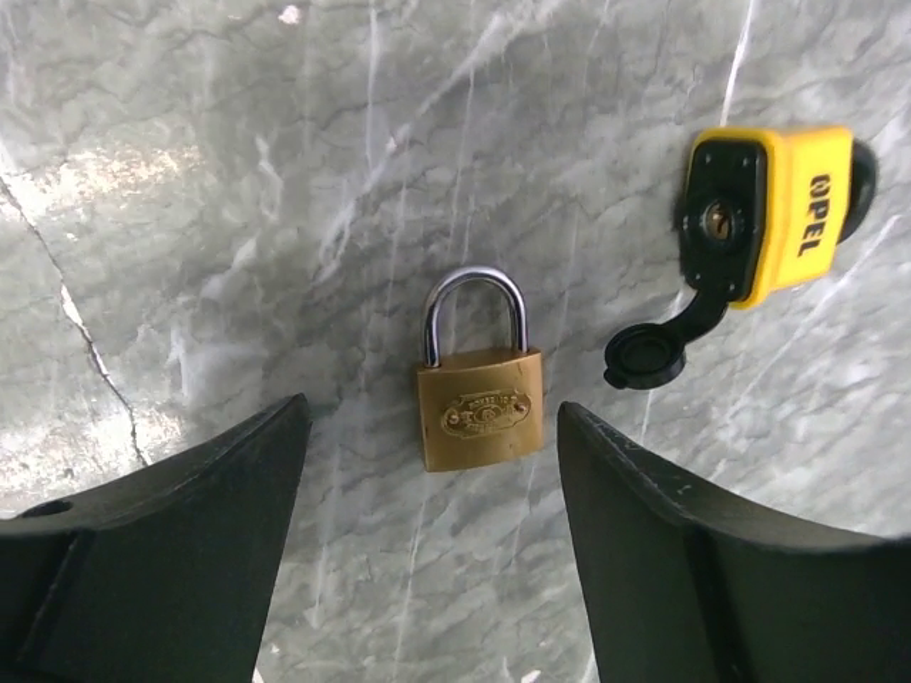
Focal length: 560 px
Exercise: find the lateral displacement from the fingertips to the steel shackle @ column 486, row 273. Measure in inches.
Right 0.6 in

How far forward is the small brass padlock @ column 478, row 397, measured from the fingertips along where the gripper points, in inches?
Roughly 0.3 in

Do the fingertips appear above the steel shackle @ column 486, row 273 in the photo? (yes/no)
No

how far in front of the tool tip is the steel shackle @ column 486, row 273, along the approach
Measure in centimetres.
Roughly 3.3 cm

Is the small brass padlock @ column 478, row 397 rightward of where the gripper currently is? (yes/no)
Yes

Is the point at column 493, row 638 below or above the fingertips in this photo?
Below

